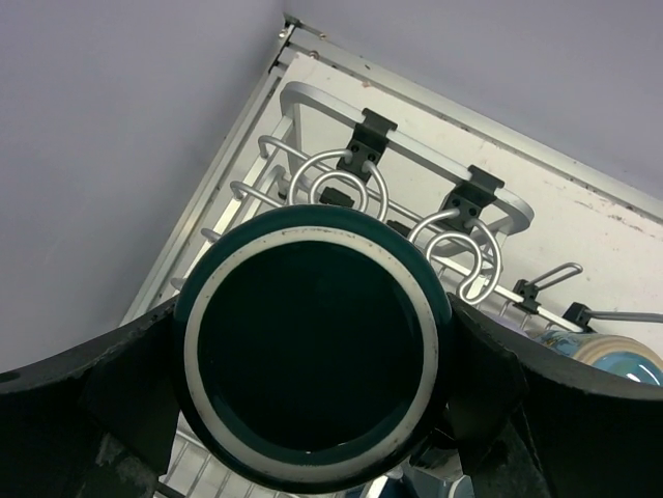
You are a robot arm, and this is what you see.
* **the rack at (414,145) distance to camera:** 20.3 cm
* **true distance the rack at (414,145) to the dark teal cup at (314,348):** 12.9 cm
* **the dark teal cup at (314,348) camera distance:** 11.2 cm
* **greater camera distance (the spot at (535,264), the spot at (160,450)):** The spot at (535,264)
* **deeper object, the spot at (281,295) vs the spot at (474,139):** The spot at (474,139)
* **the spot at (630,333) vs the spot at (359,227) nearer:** The spot at (359,227)
